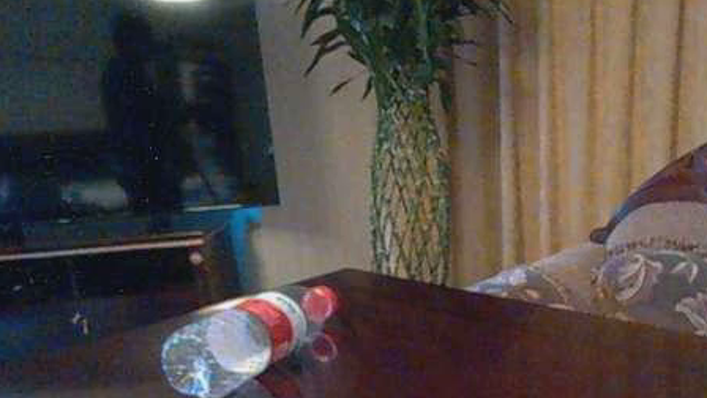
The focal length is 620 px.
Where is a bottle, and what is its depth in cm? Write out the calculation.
Pixel: (224, 348)
Edges: (235, 306), (266, 366)
Apparent size = √((266 - 235)² + (366 - 306)²) = 68 px
Real size ≈ 5.4 cm
Depth = focal length × real size / apparent size = 620 × 5.4 / 68 = 49.2 cm
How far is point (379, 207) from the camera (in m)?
2.27
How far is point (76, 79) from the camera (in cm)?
218.1
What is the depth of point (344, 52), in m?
2.85
